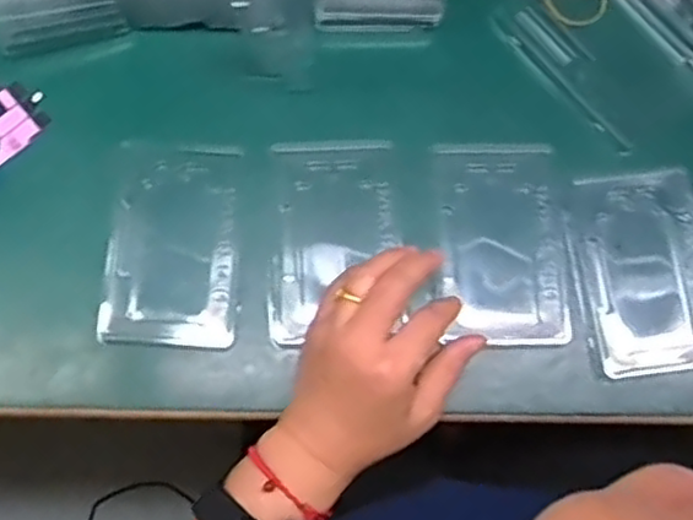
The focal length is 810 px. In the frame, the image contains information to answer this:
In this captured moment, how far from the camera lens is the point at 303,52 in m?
0.549

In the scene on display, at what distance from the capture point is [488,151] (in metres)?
0.536

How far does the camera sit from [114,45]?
1.774ft

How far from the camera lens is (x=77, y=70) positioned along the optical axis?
538 mm

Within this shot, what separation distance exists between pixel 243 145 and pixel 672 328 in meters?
0.299

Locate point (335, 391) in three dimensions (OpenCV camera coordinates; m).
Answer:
(-0.006, 0.073, 0.446)

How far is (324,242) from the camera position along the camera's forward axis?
52.1 centimetres

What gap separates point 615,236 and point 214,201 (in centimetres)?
26.2

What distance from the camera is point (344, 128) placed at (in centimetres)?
52.7

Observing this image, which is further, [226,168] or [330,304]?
[226,168]

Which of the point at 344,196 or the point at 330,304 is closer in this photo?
the point at 330,304

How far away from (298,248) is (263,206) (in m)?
0.036

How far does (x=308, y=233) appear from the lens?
1.708 ft

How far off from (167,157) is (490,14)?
0.243 meters

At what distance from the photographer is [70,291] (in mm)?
516

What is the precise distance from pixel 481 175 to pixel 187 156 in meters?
0.193

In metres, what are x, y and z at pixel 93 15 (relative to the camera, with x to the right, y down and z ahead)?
(-0.169, -0.164, 0.534)

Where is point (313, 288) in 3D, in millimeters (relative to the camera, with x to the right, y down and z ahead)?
(-21, 18, 512)

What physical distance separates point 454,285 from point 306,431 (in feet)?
0.458

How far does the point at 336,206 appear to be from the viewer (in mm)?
524
